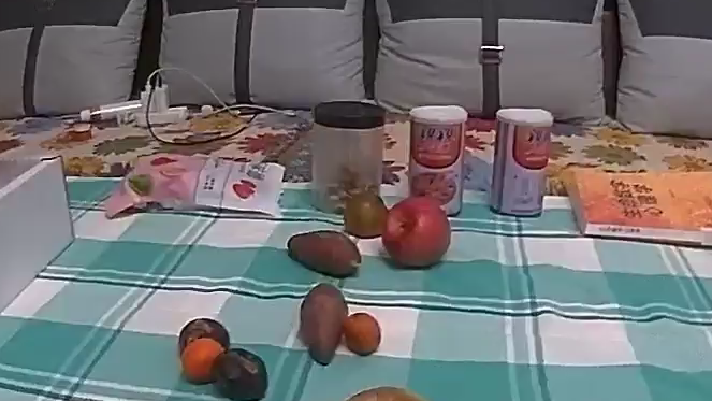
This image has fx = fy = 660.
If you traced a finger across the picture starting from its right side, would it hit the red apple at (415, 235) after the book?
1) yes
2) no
1)
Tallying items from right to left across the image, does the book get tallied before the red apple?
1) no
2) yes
2)
